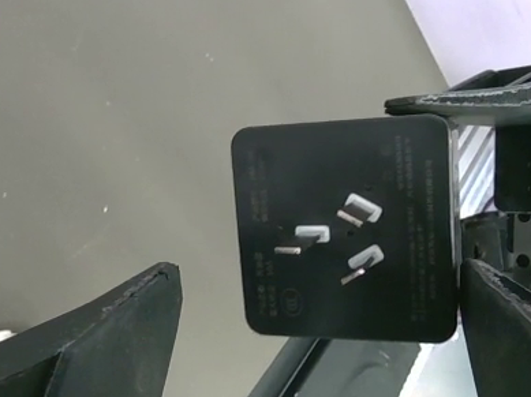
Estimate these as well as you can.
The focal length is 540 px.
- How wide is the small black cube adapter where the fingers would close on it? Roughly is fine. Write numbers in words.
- Fifty-eight millimetres
